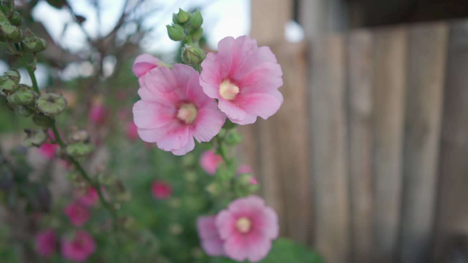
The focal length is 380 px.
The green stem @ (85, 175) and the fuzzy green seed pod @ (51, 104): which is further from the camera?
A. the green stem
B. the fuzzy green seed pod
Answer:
A
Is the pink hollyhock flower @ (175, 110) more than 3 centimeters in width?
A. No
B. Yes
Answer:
B
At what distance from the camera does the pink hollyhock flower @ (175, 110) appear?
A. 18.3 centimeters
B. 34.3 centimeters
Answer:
B
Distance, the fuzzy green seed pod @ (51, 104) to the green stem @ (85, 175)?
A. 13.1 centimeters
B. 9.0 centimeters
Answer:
B
